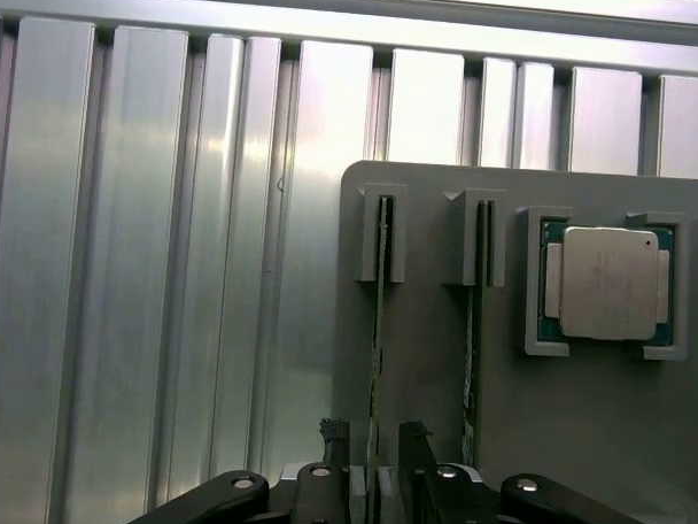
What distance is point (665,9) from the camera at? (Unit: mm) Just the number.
200
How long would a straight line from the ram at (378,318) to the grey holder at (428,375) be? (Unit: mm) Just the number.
38
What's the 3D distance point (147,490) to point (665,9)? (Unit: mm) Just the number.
303
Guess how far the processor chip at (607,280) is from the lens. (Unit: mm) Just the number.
171
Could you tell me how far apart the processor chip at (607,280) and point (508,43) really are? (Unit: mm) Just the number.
110
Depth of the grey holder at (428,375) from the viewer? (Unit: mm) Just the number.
181
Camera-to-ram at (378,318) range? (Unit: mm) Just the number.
163
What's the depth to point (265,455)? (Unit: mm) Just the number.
184
